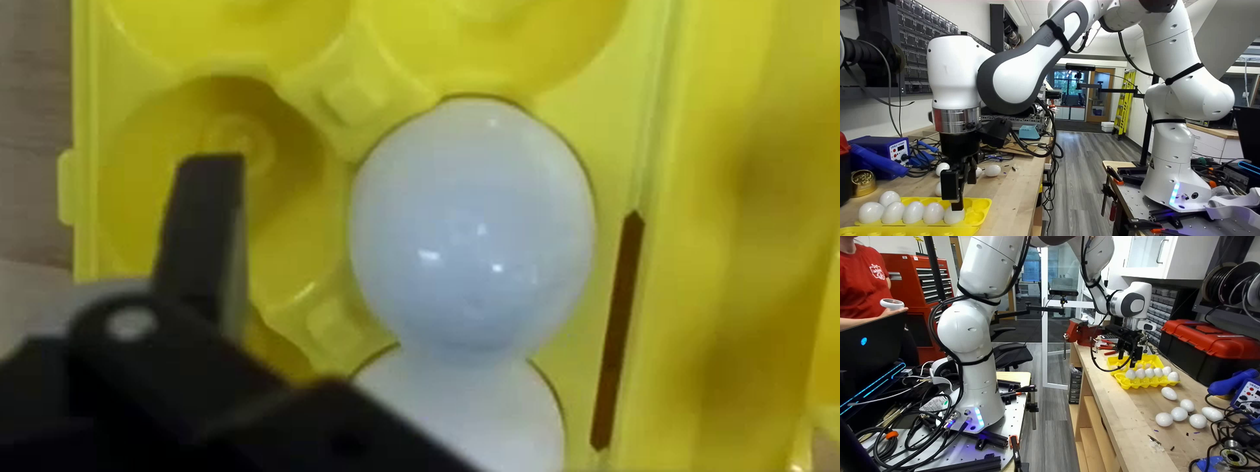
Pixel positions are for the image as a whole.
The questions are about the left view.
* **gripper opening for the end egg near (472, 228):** 43 millimeters
